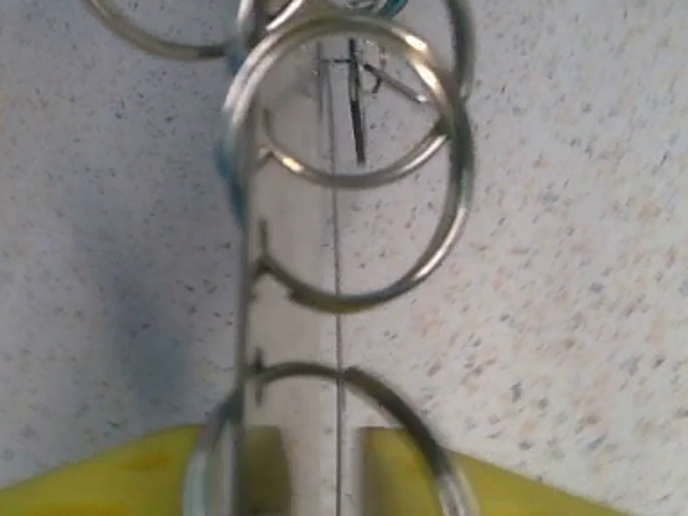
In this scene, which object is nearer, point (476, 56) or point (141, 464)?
point (141, 464)

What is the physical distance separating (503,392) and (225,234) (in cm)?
13.3

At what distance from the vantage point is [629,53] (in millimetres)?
306

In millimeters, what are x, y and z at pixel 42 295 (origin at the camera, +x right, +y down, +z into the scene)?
(-137, 17, 309)

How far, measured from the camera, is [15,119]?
0.37 meters

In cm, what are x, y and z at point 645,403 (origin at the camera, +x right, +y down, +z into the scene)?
(9.6, 4.6, 23.7)

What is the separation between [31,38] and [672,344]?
1.236 feet

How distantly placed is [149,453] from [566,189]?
0.23 metres

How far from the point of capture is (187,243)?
30.6 cm

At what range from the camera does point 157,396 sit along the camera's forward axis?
27.3 centimetres

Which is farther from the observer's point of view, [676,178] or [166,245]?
[166,245]

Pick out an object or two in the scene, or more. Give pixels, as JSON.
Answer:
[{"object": "keyring", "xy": [352, 299]}]

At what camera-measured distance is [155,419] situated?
269 mm

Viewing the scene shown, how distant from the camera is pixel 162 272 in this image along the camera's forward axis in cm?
30.1

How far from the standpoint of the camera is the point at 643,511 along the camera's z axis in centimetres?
22.3

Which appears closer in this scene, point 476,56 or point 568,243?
point 568,243

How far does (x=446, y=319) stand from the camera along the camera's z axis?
10.45 inches

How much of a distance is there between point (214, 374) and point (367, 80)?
154 mm
